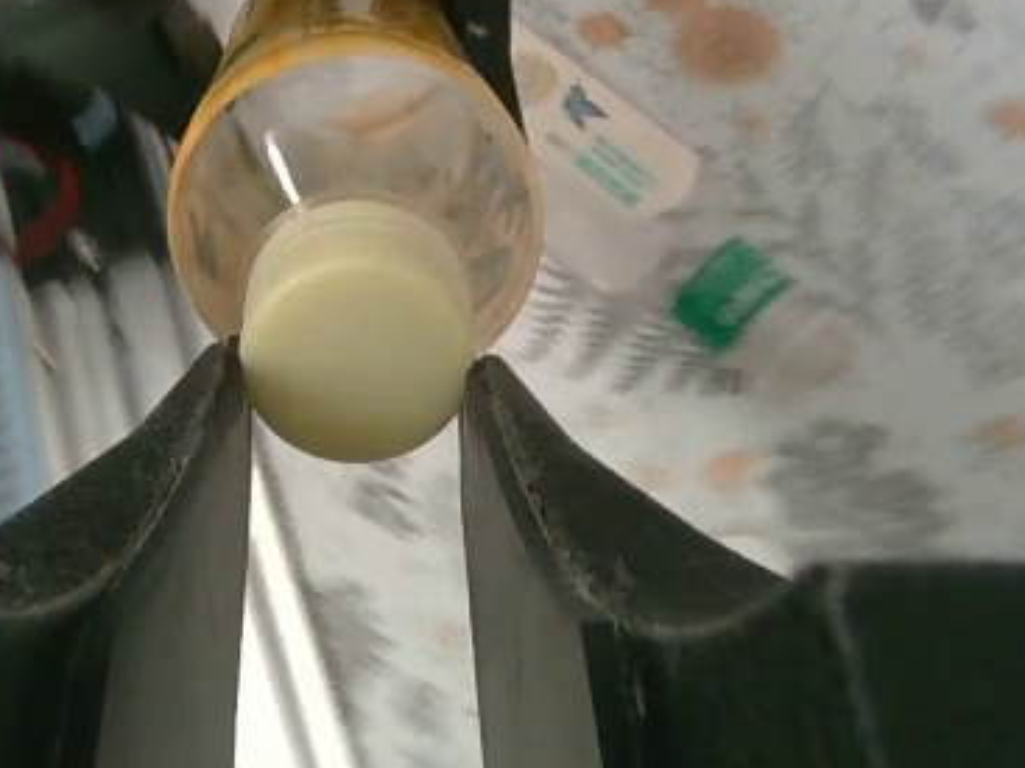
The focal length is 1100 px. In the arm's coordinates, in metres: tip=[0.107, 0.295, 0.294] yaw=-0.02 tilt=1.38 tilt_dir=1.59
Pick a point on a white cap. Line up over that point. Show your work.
White cap: at (356, 361)
Spot straight below the gripper: (361, 371)
Gap right in the image ≈ 0.002 m
Gap up in the image ≈ -0.004 m
Image right, in the arm's axes = (cos(yaw), sin(yaw)) = (cos(-0.02), sin(-0.02)) = (1.000, -0.020)
Image up, in the arm's axes = (-sin(yaw), cos(yaw)) = (0.020, 1.000)
Move = gap right × image right + gap up × image up = 0.002 × (1.000, -0.020) + (-0.004) × (0.020, 1.000) = (0.002, -0.004) m
Target = tip + move = (0.107, 0.295) + (0.002, -0.004) = (0.109, 0.291) m
Distance to move = √(0.002² + (-0.004)²) = 0.004 m
Lined up before moving (within 0.02 m)? 0.004 < 0.02, so yes
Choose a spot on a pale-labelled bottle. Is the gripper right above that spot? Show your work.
Pale-labelled bottle: at (607, 152)
Spot straight below the gripper: (361, 371)
Gap right in the image ≈ 0.040 m
Gap up in the image ≈ 0.171 m
Image right, in the arm's axes = (cos(yaw), sin(yaw)) = (cos(-0.02), sin(-0.02)) = (1.000, -0.020)
Image up, in the arm's axes = (-sin(yaw), cos(yaw)) = (0.020, 1.000)
Move = gap right × image right + gap up × image up = 0.040 × (1.000, -0.020) + 0.171 × (0.020, 1.000) = (0.043, 0.170) m
Target = tip + move = (0.107, 0.295) + (0.043, 0.170) = (0.150, 0.465) m
Distance to move = √(0.043² + 0.170²) = 0.175 m
Lined up (within 0.02 m)? 0.175 ≥ 0.02, so no
